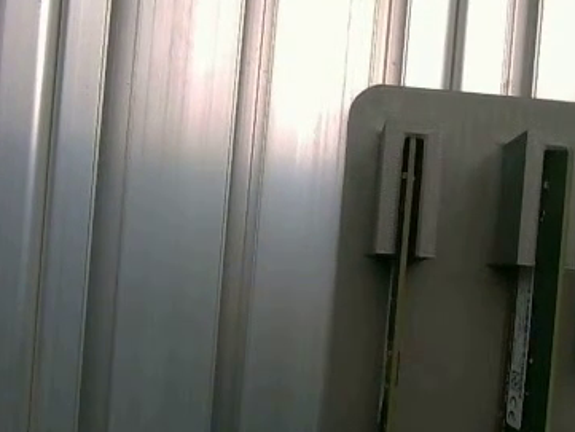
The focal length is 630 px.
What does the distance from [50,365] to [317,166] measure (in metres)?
0.10

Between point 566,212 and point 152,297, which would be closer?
point 566,212

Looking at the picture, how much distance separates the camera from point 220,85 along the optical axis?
7.55 inches

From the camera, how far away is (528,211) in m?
0.16

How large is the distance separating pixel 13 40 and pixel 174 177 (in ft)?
0.20

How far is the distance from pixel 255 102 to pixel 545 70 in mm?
87

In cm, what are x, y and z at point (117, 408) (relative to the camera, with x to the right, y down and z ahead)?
(-5.0, 5.7, 18.5)

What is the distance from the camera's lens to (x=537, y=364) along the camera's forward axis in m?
0.15

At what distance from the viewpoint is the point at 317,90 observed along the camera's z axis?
0.621 ft

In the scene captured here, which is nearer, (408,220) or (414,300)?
(408,220)

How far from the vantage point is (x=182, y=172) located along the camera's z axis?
19.0 centimetres

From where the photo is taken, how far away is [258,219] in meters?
0.19

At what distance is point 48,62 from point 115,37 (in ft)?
0.07

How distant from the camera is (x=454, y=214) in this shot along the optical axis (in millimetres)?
179

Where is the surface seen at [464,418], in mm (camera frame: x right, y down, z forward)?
(51, 58, 173)

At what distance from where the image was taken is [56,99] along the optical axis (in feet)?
0.64

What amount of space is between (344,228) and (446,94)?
1.94 inches

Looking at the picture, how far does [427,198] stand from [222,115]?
6.8cm

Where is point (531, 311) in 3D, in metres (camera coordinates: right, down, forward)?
(0.064, 0.025, 0.159)

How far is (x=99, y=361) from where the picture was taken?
187mm

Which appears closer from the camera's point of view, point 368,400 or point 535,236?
point 535,236
